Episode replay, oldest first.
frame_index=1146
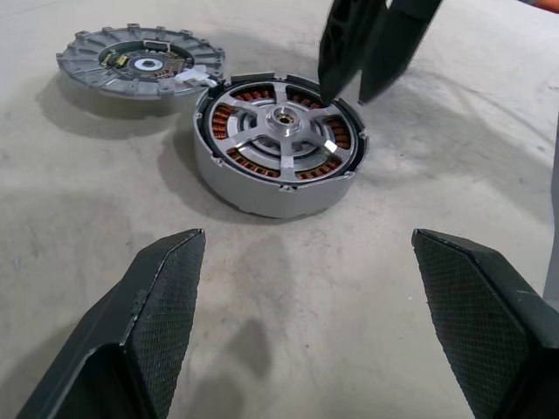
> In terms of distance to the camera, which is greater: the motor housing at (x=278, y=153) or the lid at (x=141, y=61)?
lid
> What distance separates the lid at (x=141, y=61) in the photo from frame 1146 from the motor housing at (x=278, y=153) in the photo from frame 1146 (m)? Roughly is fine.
0.11
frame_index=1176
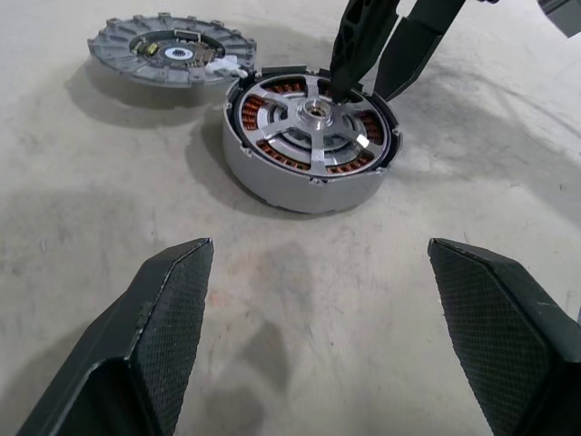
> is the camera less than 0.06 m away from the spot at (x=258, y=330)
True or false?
False
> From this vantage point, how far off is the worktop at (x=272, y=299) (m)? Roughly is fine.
0.15
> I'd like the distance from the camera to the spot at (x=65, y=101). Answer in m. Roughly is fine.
0.20
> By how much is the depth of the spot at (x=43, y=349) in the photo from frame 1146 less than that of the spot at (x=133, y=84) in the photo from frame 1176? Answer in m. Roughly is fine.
0.10
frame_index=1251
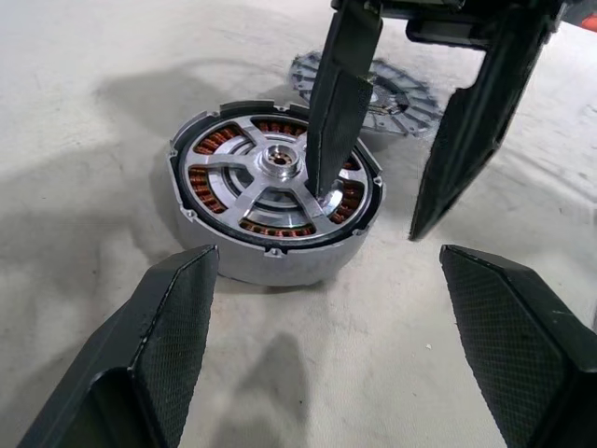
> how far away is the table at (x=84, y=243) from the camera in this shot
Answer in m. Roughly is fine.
0.15
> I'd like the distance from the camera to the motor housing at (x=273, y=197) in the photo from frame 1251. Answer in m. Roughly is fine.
0.15
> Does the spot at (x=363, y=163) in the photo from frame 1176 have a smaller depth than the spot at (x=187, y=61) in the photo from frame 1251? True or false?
True
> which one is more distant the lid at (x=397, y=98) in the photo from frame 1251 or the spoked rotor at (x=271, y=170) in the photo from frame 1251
lid
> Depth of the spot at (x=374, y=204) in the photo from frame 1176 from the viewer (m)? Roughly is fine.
0.20
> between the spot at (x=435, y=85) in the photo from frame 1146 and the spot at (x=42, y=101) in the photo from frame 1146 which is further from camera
spot at (x=435, y=85) in the photo from frame 1146
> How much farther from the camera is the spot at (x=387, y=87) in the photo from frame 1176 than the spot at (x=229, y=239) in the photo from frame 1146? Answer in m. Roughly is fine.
0.05
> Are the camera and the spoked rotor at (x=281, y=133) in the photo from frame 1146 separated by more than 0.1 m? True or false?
True
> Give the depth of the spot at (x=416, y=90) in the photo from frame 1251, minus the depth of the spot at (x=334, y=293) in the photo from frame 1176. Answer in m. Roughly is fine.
0.08
